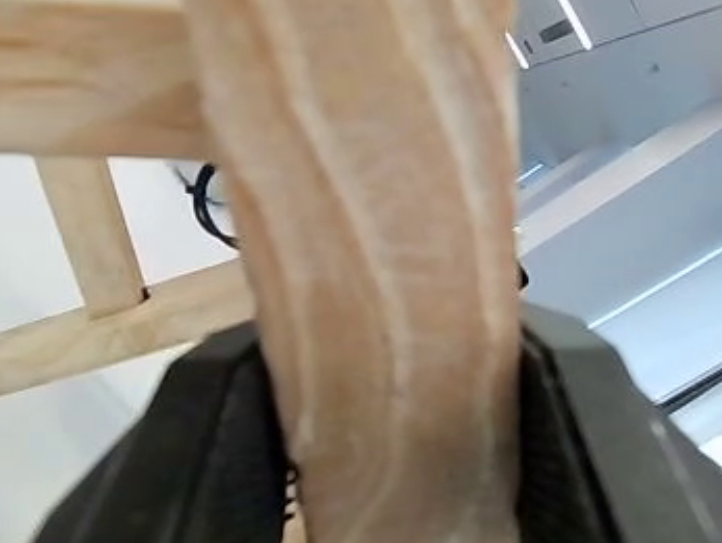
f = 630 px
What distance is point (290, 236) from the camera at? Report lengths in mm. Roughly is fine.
67 mm.
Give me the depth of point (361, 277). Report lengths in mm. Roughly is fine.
69 mm.
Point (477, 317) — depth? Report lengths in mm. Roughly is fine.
69 mm.
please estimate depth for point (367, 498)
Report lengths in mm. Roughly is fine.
77 mm.
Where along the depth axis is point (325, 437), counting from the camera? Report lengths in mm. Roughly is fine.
74 mm.
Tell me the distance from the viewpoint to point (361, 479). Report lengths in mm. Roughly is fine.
76 mm.
